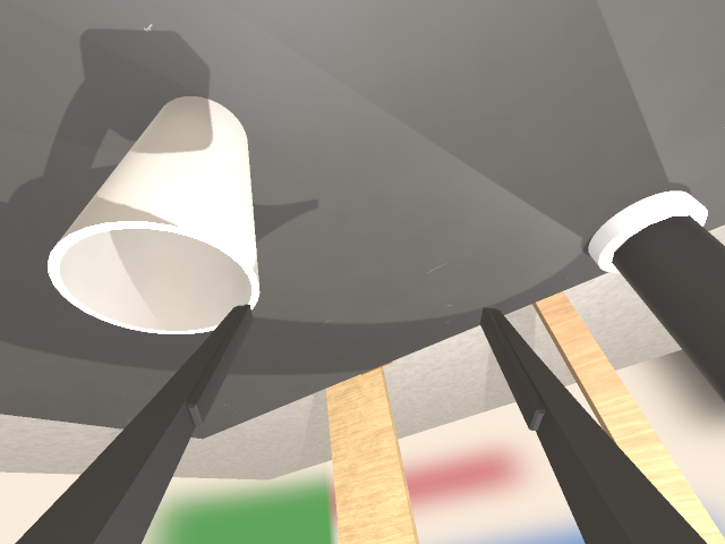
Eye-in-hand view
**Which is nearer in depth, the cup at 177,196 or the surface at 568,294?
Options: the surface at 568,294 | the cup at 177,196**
the cup at 177,196

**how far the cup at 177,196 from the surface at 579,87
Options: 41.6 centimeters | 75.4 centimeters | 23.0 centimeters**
23.0 centimeters

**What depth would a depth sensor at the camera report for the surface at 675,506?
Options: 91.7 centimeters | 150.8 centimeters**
91.7 centimeters

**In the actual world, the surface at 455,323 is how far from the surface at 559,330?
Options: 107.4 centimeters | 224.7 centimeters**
107.4 centimeters

